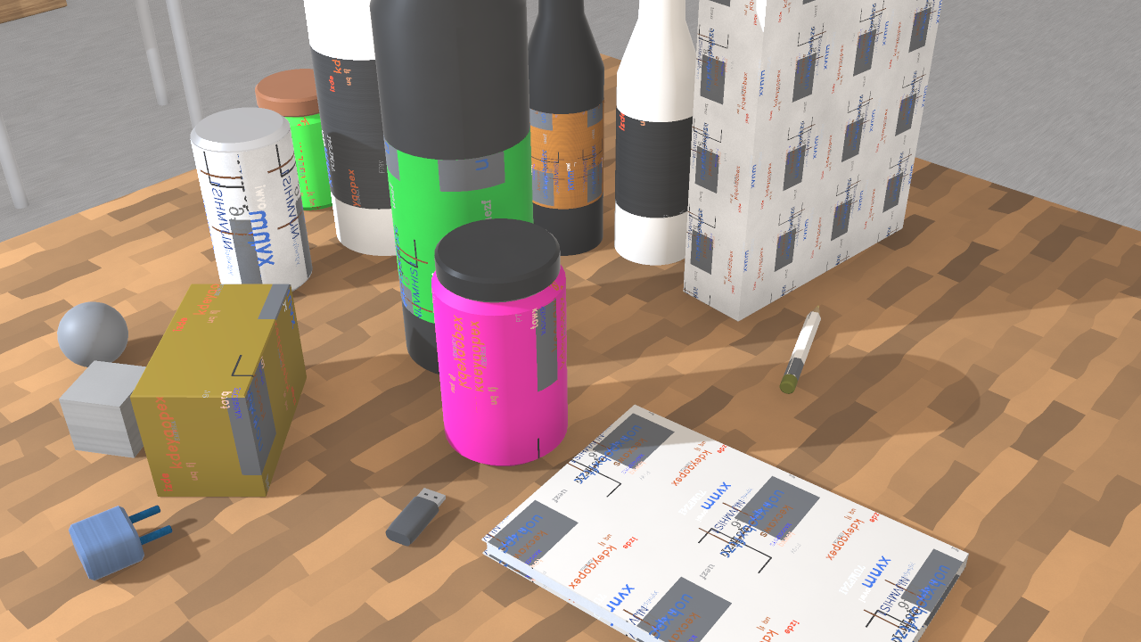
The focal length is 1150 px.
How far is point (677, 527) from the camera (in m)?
0.611
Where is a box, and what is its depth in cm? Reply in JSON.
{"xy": [221, 391], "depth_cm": 61.2}
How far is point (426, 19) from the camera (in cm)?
61.1
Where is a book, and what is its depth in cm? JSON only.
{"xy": [718, 547], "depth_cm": 59.9}
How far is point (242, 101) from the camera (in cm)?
279.4
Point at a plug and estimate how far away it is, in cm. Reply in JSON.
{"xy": [414, 517], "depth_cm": 62.3}
